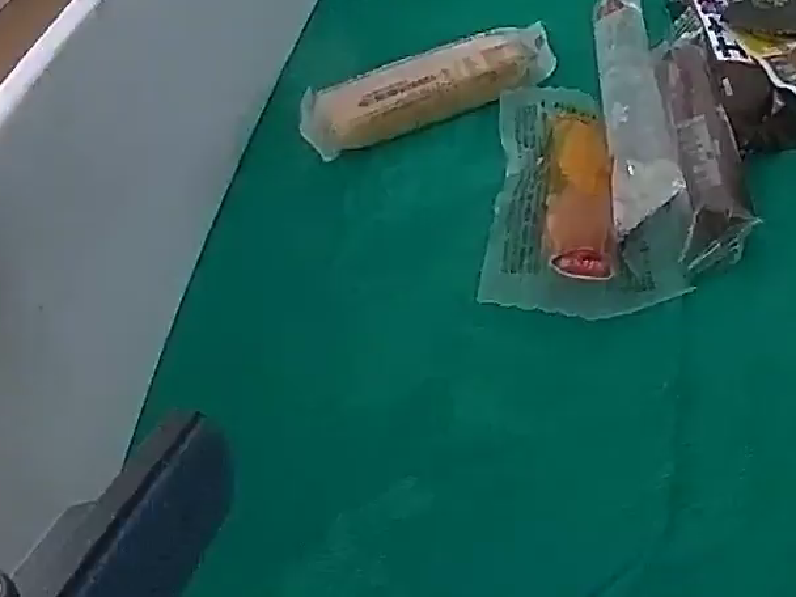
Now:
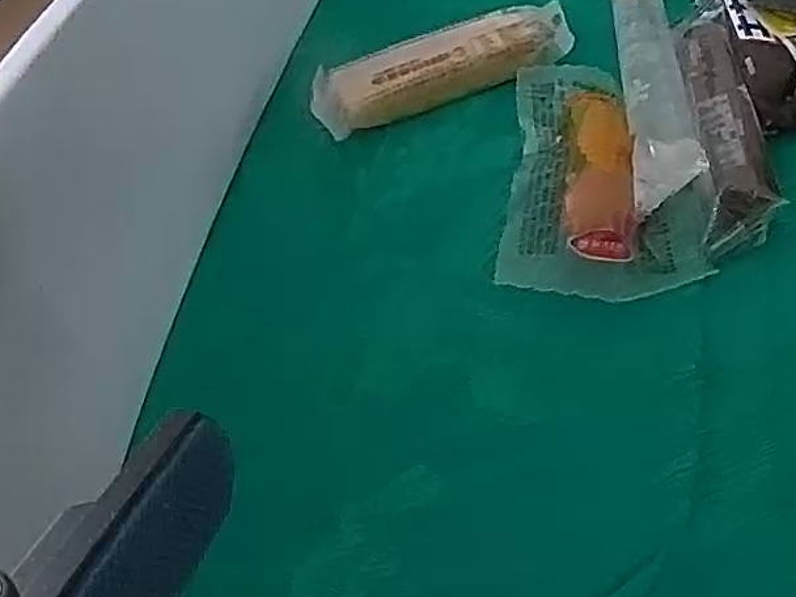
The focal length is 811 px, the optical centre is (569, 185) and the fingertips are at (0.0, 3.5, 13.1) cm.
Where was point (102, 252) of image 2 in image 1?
[100, 268]
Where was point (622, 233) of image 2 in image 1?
[602, 252]
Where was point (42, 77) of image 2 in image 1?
[42, 98]
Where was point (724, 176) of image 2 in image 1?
[701, 195]
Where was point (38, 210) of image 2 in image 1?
[38, 229]
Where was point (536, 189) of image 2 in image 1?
[518, 209]
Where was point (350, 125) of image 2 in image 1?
[338, 145]
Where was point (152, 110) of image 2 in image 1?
[147, 132]
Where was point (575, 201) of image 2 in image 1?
[557, 221]
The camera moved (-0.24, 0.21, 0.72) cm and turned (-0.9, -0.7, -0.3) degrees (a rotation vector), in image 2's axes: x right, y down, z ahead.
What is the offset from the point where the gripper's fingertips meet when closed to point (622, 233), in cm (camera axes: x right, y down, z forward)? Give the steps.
In image 1: (602, 252)
Lens distortion: small
Without the rotation = (602, 252) rotated by (0.9, 0.7, 0.3) degrees = (612, 239)
Parallax in x = 612 − 622 = -10 px
Pixels from centre = 612 − 569 = 43 px
Depth = (focal length × move right − pixels from centre × move ahead) / parallax = (811 × (-0.24) − 43 × 0.72) / (-10) = (-194.64 − 30.96) / (-10) = -225.6 / (-10) = 22.6 cm
Right of the camera = (x − centre x) × depth / focal length = (622 − 569) × 22.6 / 811 = 1.5 cm
Down from the camera = (y − centre y) × depth / focal length = (233 − 185) × 22.6 / 811 = 1.3 cm
Offset = (right, down, depth) − fingertips = (1.5, 1.3, 22.6) − (0.0, 3.5, 13.1) = (1.5, -2.2, 9.5) cm
If I closed now, would that point be between the fingertips? no
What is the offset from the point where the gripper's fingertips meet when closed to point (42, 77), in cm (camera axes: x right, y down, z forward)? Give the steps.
In image 1: (42, 98)
Lens distortion: too large to triangulate
Depth ≈ 18.1 cm
Right of the camera ≈ -14.0 cm
Down from the camera ≈ -2.9 cm
Offset = (right, down, depth) − fingertips = (-14.0, -2.9, 18.1) − (0.0, 3.5, 13.1) = (-14.0, -6.4, 5.0) cm
If I closed now, would that point be between the fingertips? no
